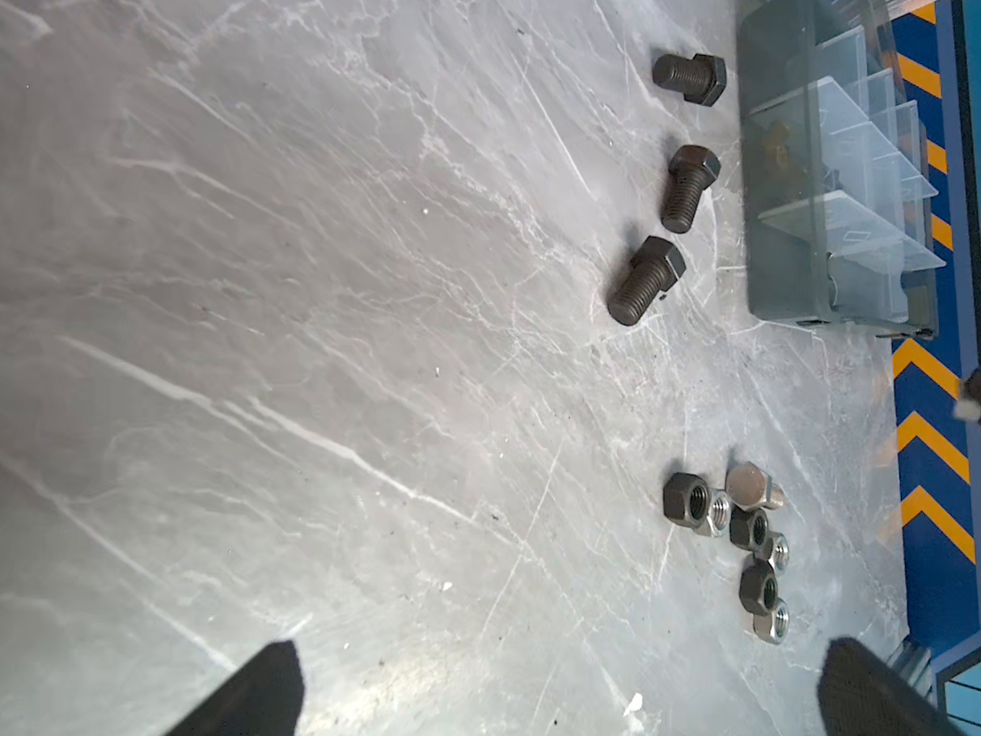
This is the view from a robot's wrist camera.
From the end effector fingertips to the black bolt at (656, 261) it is 0.194 metres.
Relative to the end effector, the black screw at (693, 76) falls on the right.
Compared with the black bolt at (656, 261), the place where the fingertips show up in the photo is lower.
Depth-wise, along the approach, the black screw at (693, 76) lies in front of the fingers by 0.266 metres.
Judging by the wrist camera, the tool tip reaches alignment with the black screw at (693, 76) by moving up.
